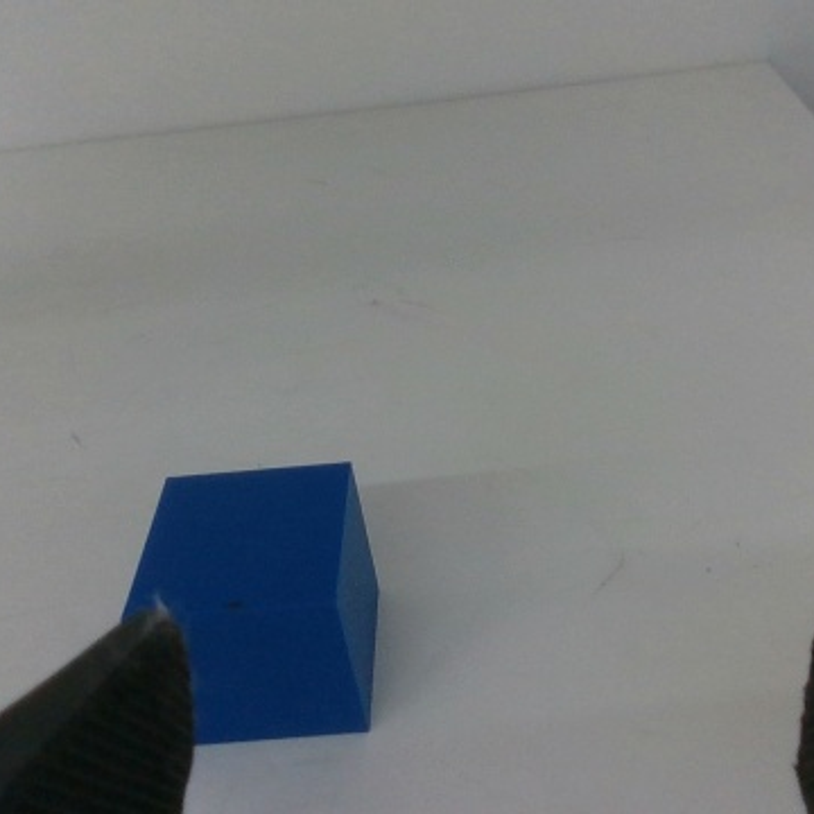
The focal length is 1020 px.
### Is the blue cube at <256, 566> beyond where the jaws end up after a 2 inches advance along their pointing direction?
A. Yes
B. No
A

### How far do I need to slide sideways to line up with the blue cube at <256, 566>?
A. 2.1 inches right
B. 2.1 inches left
B

